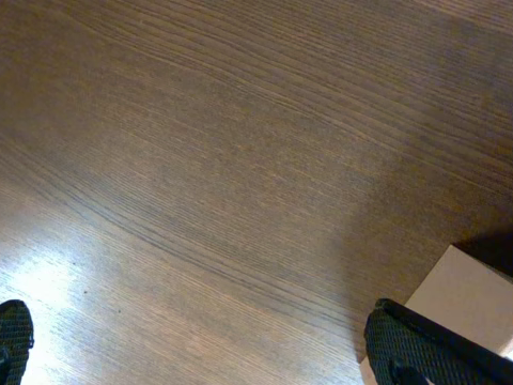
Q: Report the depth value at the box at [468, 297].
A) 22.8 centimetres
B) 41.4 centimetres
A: A)
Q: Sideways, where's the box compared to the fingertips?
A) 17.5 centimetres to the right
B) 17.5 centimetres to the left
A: A)
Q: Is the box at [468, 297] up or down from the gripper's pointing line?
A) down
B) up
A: A)
